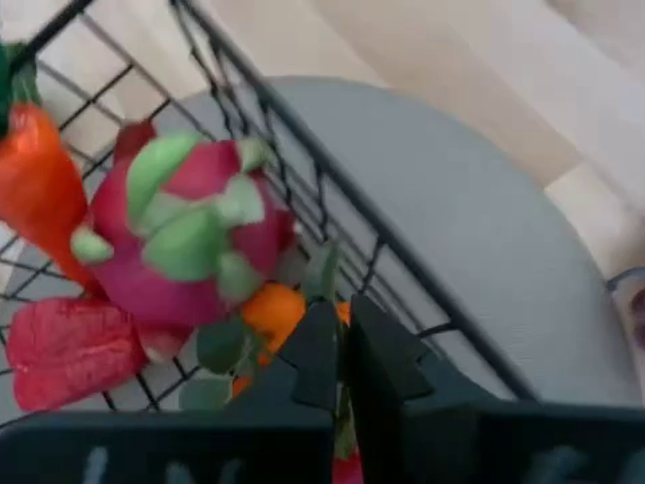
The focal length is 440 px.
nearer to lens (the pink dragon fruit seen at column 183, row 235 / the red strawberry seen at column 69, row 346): the pink dragon fruit
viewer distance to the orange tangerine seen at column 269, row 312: 0.164 metres
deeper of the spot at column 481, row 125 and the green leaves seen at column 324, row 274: the spot at column 481, row 125
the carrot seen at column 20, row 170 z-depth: 0.143 metres
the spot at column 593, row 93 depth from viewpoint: 0.236 metres
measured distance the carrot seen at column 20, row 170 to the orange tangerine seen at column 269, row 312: 0.102 metres
